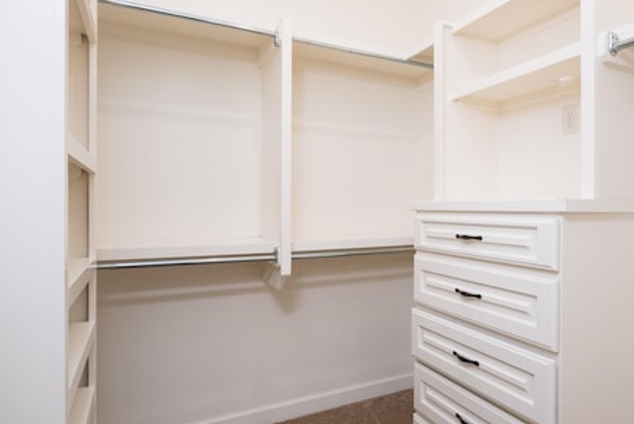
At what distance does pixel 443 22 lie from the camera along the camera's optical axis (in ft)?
5.64

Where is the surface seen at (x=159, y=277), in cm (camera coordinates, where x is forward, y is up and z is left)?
(192, -31, 72)

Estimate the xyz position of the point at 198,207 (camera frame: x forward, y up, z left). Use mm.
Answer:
(1998, 26, 571)

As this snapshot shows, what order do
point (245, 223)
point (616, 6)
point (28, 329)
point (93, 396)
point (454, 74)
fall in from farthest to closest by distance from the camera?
point (245, 223) > point (454, 74) > point (93, 396) > point (616, 6) > point (28, 329)

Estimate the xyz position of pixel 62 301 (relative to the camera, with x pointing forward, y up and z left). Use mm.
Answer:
(878, -185, 522)

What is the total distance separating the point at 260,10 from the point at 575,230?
1848mm

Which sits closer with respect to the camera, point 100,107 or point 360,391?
point 100,107

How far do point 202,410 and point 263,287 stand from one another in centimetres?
65

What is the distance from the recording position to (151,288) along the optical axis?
1.92 metres

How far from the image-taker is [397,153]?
241 cm

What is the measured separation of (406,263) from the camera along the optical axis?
2.43 m

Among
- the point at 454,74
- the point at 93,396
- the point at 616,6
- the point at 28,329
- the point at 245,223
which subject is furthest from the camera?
the point at 245,223

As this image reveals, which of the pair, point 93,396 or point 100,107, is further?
point 100,107

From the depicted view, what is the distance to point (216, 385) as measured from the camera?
203 cm

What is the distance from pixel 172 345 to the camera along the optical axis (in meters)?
1.95

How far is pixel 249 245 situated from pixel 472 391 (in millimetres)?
1063

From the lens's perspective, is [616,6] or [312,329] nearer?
[616,6]

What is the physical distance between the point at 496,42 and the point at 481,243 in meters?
1.12

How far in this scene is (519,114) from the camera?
5.65 feet

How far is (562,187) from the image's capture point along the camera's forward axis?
155cm

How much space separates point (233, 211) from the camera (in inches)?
81.2

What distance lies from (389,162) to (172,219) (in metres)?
1.27

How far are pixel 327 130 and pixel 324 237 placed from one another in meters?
0.61
